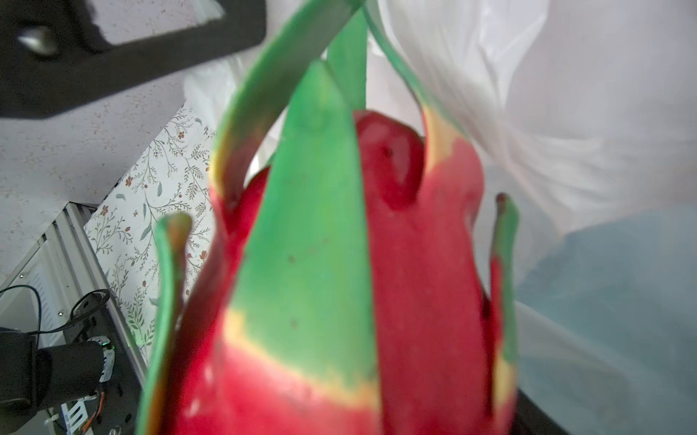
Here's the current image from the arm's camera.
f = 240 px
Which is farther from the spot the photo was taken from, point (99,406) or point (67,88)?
point (99,406)
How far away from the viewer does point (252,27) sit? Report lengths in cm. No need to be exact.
9 cm
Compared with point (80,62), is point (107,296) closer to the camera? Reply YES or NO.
NO
